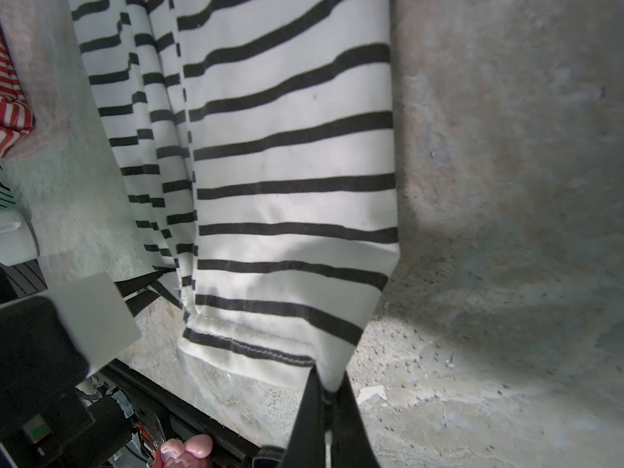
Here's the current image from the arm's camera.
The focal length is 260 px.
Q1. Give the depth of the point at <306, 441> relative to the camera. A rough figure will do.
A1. 6 cm.

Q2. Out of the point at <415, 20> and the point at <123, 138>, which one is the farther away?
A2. The point at <123, 138>.

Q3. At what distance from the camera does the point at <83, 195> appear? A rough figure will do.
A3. 28 cm.

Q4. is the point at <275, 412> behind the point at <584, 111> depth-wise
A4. Yes.

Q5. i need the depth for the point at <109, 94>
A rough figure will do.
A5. 17 cm.

